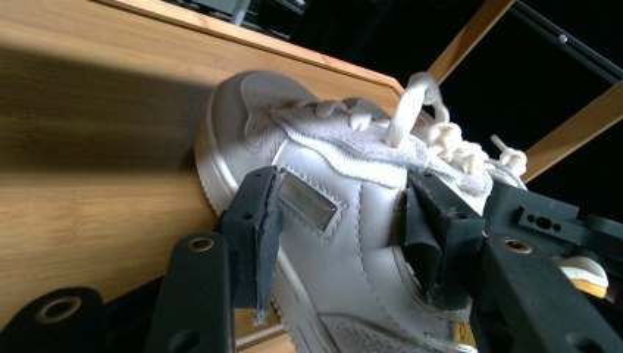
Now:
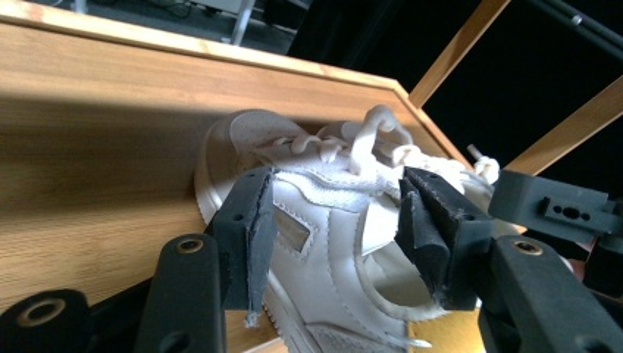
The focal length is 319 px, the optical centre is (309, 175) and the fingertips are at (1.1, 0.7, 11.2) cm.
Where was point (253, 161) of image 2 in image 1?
[269, 123]
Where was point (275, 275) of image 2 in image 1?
[286, 255]
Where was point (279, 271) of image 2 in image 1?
[293, 251]
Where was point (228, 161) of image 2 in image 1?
[238, 124]
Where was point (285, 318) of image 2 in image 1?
[294, 305]
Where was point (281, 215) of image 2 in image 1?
[301, 187]
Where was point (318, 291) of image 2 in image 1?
[342, 278]
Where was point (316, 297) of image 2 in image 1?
[339, 285]
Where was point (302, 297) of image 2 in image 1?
[319, 283]
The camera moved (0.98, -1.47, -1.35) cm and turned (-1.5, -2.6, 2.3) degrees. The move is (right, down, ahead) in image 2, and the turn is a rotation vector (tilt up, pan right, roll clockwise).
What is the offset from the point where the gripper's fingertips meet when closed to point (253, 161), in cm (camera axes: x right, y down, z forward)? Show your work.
Match in image 1: (269, 123)
Lens distortion: small
Corrected for the turn = (269, 123) rotated by (1.5, 2.6, -2.3) degrees = (281, 116)
Disparity in y = 116 - 161 = -45 px
Pixels from centre = 116 - 175 = -59 px
Depth = (focal length * move down - pixels from centre * move ahead) / disparity = (319 * (-1.47) - (-59) * (-1.35)) / (-45) = (-468.93 - 79.65) / (-45) = -548.58 / (-45) = 12.2 cm
Right of the camera = (x - centre x) * depth / focal length = (253 - 309) * 12.2 / 319 = -2.1 cm
Down from the camera = (y - centre y) * depth / focal length = (161 - 175) * 12.2 / 319 = -0.5 cm
From the fingertips = (right, down, depth) - fingertips = (-2.1, -0.5, 12.2) - (1.1, 0.7, 11.2) = (-3.2, -1.2, 1.0) cm
Between the fingers? maybe
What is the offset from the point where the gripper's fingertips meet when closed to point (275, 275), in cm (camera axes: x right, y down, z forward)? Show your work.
Match in image 1: (286, 255)
Lens distortion: small
Corrected for the turn = (286, 255) rotated by (1.5, 2.6, -2.3) degrees = (304, 247)
Disparity in x = 304 - 275 = 29 px
Pixels from centre = 304 - 309 = -5 px
Depth = (focal length * move right - pixels from centre * move ahead) / disparity = (319 * 0.98 - (-5) * (-1.35)) / 29 = (312.62 - 6.75) / 29 = 305.87 / 29 = 10.5 cm
Right of the camera = (x - centre x) * depth / focal length = (275 - 309) * 10.5 / 319 = -1.1 cm
Down from the camera = (y - centre y) * depth / focal length = (275 - 175) * 10.5 / 319 = 3.3 cm
From the fingertips = (right, down, depth) - fingertips = (-1.1, 3.3, 10.5) - (1.1, 0.7, 11.2) = (-2.2, 2.6, -0.7) cm
Between the fingers? no
